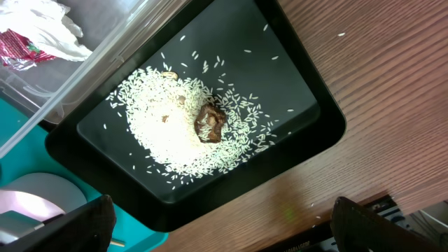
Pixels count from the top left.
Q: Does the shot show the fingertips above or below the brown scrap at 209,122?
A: below
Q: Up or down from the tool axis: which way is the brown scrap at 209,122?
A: down
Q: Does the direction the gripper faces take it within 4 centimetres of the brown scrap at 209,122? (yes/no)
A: yes
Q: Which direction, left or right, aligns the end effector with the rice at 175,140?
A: left
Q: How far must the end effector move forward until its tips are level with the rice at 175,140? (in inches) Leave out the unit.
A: 6.6
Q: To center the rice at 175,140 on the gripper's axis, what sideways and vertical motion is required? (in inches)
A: 2.2 to the left, then 2.3 down
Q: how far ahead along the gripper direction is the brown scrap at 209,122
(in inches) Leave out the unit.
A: 5.8
